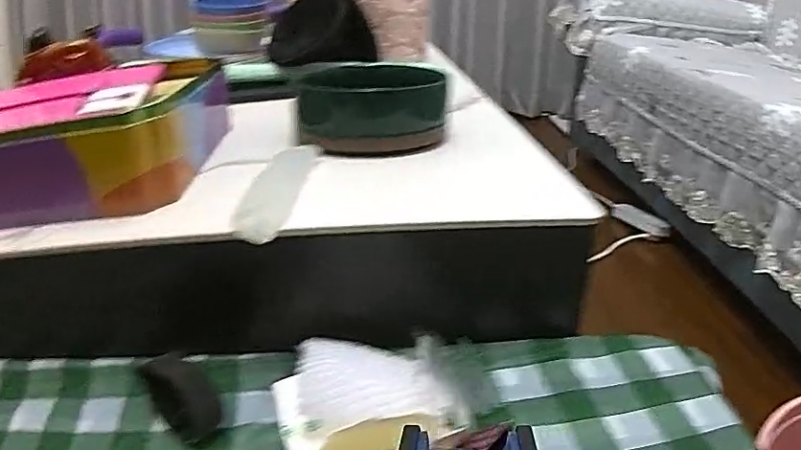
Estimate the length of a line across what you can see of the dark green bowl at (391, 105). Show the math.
Physical size: about 13.0 cm
Edge pixels: (296, 108), (446, 108)
Size in pixels = 446 - 296 = 150 px
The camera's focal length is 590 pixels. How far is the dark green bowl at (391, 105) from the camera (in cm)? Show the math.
Depth = focal length * physical size / size in pixels = 590 * 13.0 / 150 = 51.1 cm
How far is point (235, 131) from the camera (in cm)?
54.7
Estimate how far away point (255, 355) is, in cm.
39.8
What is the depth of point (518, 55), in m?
2.161
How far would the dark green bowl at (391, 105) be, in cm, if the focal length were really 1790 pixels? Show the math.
Depth = focal length * physical size / size in pixels = 1790 * 13.0 / 150 = 155.1 cm
